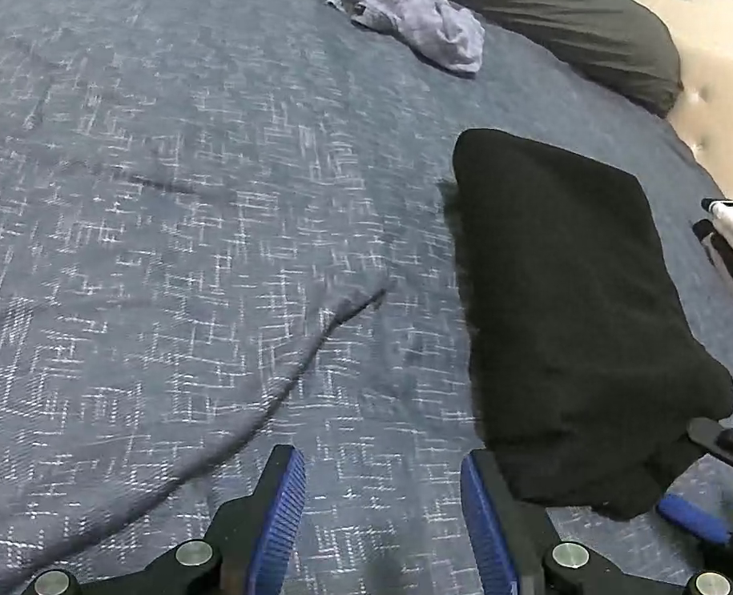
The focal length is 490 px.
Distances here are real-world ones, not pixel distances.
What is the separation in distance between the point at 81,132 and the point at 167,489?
0.20m

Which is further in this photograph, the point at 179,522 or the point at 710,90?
the point at 710,90

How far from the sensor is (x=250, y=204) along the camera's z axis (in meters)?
0.26

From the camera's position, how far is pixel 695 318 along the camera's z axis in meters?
0.48

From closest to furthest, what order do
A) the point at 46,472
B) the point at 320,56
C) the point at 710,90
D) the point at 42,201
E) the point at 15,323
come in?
the point at 46,472 < the point at 15,323 < the point at 42,201 < the point at 320,56 < the point at 710,90

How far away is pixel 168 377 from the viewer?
0.19m

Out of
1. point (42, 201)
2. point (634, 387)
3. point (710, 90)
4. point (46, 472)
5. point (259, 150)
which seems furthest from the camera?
point (710, 90)

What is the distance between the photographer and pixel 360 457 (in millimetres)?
209

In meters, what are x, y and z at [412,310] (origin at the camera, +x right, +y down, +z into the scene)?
(0.026, 0.007, 0.281)

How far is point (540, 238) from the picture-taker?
290 millimetres

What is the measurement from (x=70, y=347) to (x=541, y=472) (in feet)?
0.74

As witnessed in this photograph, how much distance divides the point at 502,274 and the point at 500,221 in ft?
0.12

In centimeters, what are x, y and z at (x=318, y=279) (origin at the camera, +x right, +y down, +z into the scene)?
(-2.5, -1.0, 25.6)

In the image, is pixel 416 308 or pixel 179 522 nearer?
pixel 179 522

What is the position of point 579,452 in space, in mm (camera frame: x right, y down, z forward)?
(111, 80, 233)

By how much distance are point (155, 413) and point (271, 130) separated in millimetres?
207

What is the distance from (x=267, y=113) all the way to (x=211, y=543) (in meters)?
0.30

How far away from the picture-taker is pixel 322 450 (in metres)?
0.20

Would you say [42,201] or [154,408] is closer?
[154,408]

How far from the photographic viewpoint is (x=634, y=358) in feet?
0.88

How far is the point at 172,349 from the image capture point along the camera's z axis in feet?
0.64

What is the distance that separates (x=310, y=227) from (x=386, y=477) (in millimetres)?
141

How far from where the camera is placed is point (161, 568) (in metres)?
0.07
